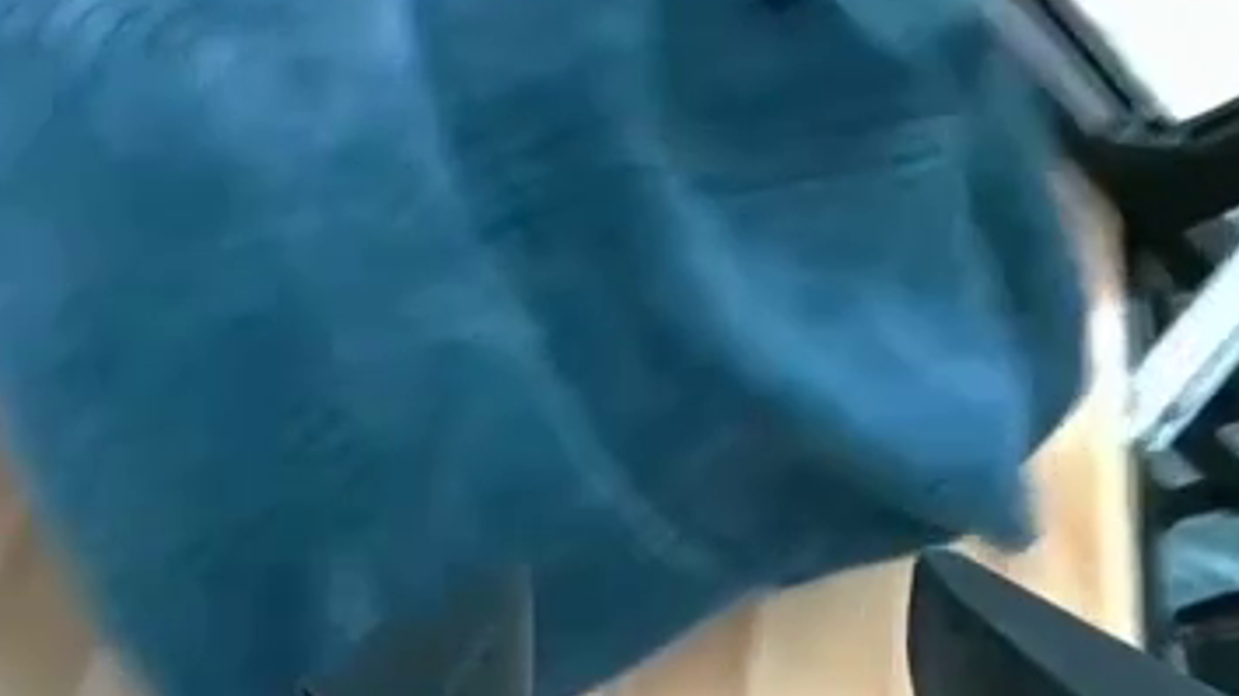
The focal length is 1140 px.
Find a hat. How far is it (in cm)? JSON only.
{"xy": [477, 204], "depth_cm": 16.5}
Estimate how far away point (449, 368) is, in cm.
16.2
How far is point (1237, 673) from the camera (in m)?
2.12
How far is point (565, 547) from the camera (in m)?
0.17
